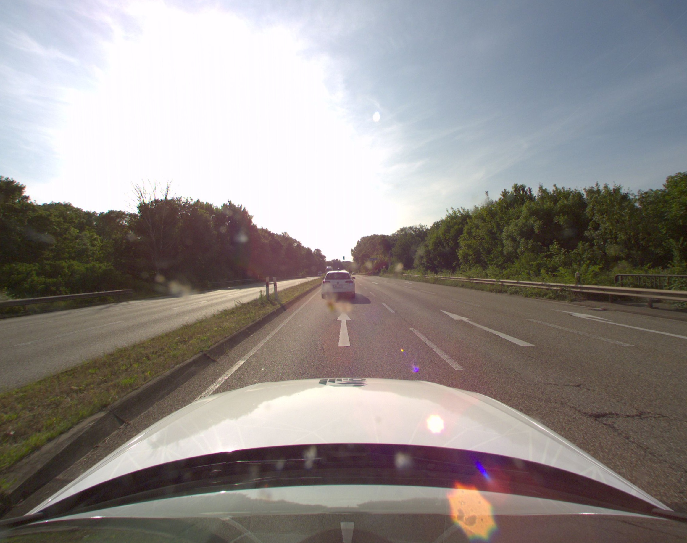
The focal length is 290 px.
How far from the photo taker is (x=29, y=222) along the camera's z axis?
21.8m

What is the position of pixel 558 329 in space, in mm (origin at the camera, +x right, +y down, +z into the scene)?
(5198, 1396, 7087)

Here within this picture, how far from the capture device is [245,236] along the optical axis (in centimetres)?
5375

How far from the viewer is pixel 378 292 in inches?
742

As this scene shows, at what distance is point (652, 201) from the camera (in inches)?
544

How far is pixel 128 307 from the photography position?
14.7m

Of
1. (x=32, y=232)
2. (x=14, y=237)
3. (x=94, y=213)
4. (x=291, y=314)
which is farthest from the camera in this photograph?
(x=94, y=213)

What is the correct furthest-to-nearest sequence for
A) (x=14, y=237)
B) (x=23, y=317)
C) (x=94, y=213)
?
(x=94, y=213), (x=14, y=237), (x=23, y=317)

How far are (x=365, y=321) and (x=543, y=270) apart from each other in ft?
34.8

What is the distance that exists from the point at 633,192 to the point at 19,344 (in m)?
25.6

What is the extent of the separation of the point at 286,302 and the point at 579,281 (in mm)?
12355

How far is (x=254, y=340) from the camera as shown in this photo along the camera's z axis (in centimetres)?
631

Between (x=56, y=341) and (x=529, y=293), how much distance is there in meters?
18.1

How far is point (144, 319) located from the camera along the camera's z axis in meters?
9.71

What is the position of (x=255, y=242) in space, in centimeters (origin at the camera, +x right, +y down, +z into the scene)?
(-1561, -498, 5023)

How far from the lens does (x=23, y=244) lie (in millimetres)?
20213

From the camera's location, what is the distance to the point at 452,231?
32.2 m

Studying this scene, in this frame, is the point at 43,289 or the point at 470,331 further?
the point at 43,289

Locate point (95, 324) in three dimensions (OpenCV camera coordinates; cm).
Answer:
(-807, 170, 917)

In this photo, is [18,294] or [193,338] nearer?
[193,338]

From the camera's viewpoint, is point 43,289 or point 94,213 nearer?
point 43,289

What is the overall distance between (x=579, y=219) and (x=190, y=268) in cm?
4136

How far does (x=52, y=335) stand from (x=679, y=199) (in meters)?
23.4
